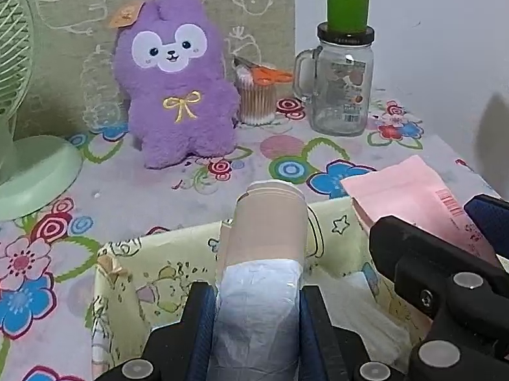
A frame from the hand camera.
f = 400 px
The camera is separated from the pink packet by 13.9 centimeters.
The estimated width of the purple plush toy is 12.2 centimeters.
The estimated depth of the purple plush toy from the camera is 44.2 centimeters.
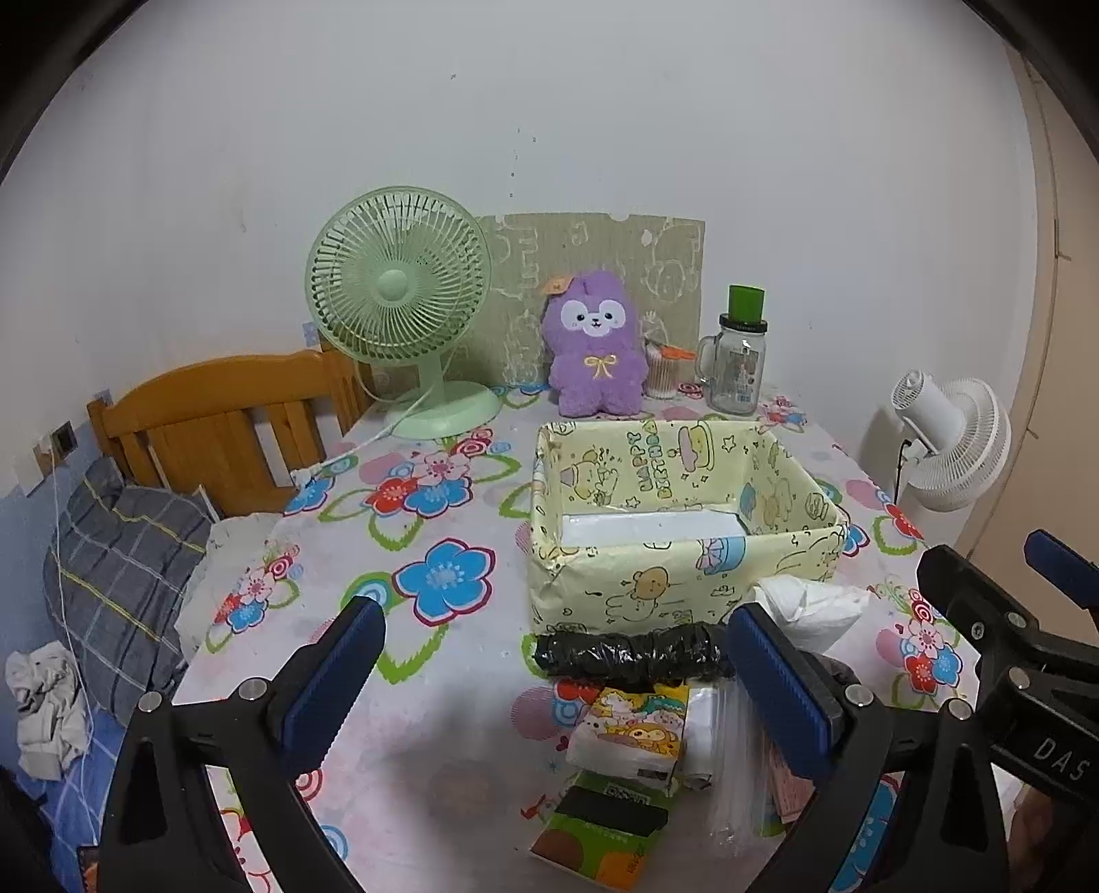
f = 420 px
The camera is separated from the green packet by 15.0 centimeters.
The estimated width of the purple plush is 12.6 centimeters.
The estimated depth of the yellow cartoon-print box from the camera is 35.1 centimeters.
